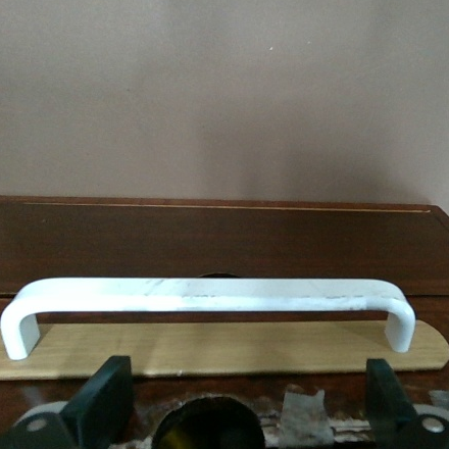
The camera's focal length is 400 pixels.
In this picture, the closed drawer at [200, 247] is left of the gripper or right?
left

In the hand cam, gripper up or down to aim squarely at the white handle at [206, 294]?
up

Determine if the end effector, advanced 12cm along its pointing direction, would still be short of the closed drawer at [200, 247].
No.

Give the lateral move that would center the gripper on the white handle at [206, 294]. Measure in centimetres.
left by 1.6

